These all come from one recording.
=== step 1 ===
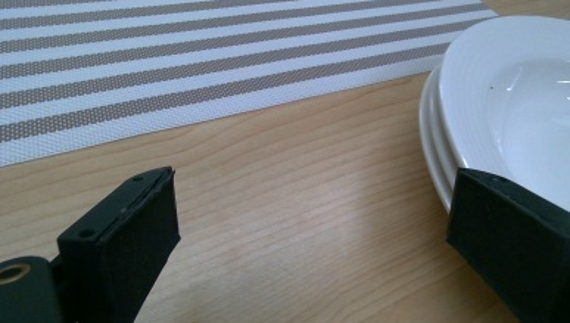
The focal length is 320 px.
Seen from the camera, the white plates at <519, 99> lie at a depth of 182 mm.
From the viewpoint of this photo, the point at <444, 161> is 132 mm away.
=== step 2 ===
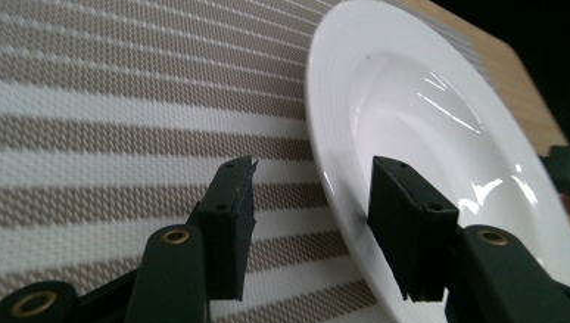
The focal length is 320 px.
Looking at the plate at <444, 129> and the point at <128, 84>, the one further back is the plate at <444, 129>.
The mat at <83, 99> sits 104 mm from the camera.
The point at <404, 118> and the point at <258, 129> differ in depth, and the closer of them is the point at <258, 129>.
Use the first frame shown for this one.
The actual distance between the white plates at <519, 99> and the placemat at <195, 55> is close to 197 mm.
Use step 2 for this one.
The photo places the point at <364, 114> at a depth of 177 mm.
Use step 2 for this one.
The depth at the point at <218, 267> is 73 mm.
